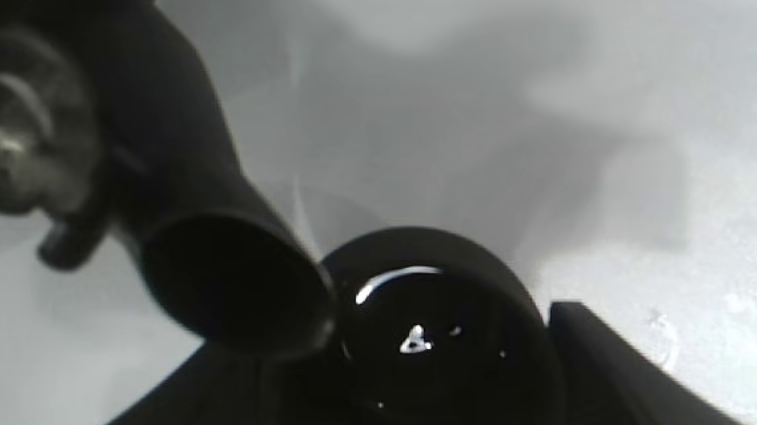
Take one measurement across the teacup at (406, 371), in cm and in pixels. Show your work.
Actual size ≈ 3.9 cm
Edges: (272, 371), (559, 371)
Size in the image = 559 - 272 = 287 px
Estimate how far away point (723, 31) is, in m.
0.14
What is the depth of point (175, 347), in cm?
16.1
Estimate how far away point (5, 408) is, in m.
0.17
